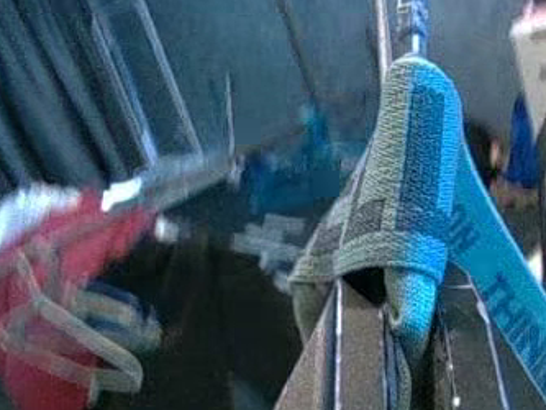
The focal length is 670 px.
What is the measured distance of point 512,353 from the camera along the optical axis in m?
0.08

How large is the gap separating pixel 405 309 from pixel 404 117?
0.109 ft

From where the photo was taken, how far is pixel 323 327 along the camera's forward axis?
0.273 feet

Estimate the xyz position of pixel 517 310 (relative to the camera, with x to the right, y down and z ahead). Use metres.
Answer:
(0.043, 0.019, 0.114)

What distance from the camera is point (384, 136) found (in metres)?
0.10

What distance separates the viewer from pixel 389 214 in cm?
9.1

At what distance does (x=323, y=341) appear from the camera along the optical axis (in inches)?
3.20

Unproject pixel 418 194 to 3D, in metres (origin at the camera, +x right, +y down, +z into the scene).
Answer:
(0.020, -0.002, 0.092)

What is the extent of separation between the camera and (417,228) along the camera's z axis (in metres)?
0.09

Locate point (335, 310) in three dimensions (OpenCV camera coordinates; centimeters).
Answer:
(0.8, 1.3, 8.5)

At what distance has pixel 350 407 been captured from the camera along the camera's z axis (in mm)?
73

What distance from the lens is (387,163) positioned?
3.84 inches

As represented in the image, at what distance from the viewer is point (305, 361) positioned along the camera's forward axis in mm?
80

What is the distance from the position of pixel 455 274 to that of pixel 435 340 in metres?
0.01
